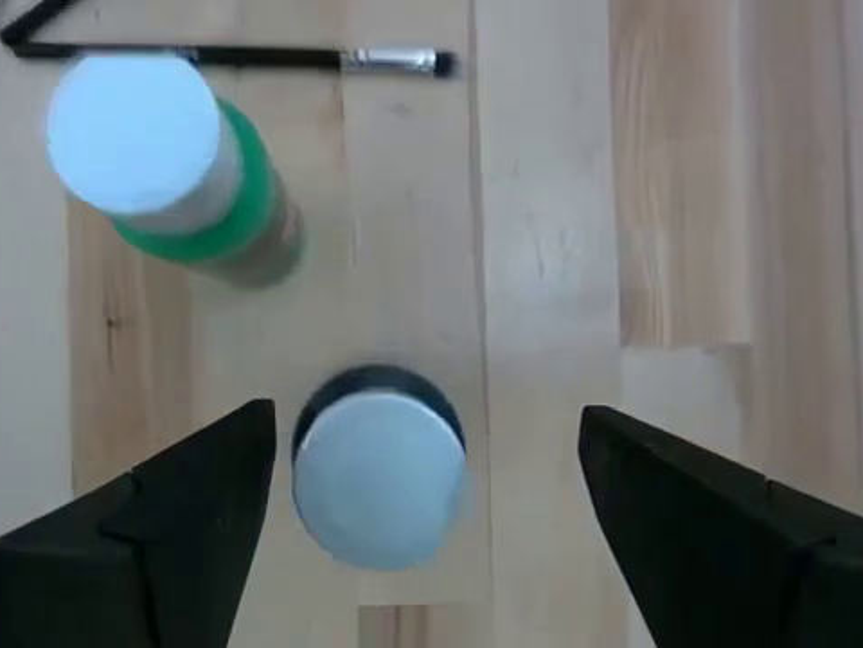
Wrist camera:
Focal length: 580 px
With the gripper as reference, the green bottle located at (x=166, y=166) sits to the left.
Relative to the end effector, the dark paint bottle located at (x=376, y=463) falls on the left.
